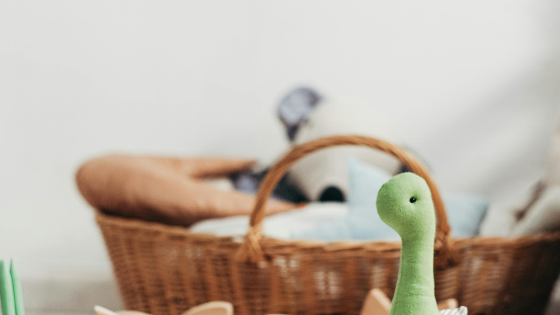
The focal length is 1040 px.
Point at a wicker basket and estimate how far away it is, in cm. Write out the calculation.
Location: (334, 265)
Edge pixels: (111, 258), (556, 276)
Size in pixels = sqrt((556 - 111)^2 + (276 - 258)^2) = 445 px
Real size: about 52.4 cm
Distance from the camera = focal length * real size / size in pixels = 1040 * 52.4 / 445 = 122.5 cm
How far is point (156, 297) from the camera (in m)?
1.315
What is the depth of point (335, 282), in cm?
118.5
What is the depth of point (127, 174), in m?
1.362
